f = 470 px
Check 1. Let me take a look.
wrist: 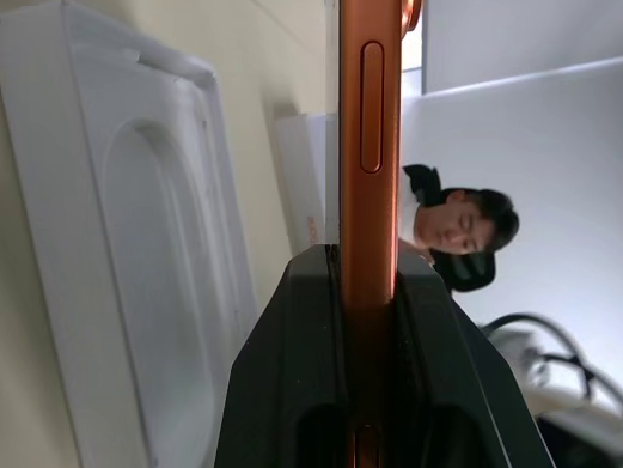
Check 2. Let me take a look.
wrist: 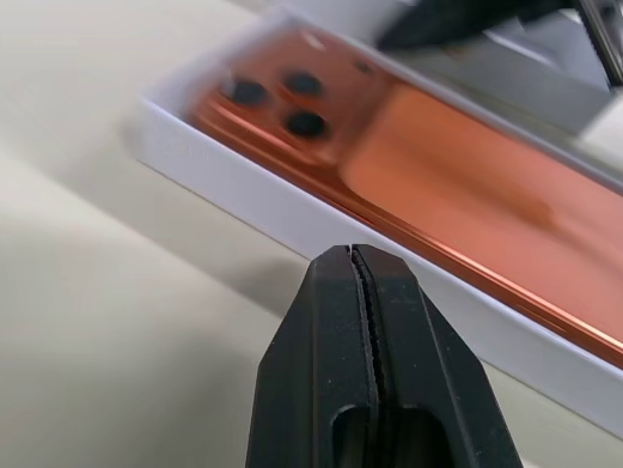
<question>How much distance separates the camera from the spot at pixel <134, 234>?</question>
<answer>12.2 centimetres</answer>
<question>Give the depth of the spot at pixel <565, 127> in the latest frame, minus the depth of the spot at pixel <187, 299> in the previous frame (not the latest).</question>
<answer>3.9 centimetres</answer>
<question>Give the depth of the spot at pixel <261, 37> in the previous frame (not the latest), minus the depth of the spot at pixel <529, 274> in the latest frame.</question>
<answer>24.2 centimetres</answer>
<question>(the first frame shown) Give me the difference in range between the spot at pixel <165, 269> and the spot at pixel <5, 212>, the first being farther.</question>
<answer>6.8 centimetres</answer>
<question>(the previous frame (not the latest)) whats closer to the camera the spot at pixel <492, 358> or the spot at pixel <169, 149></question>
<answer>The spot at pixel <492, 358></answer>
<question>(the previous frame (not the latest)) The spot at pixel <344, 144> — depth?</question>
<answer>6.7 centimetres</answer>
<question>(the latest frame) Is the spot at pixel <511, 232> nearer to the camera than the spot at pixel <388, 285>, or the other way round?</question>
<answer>The spot at pixel <388, 285></answer>
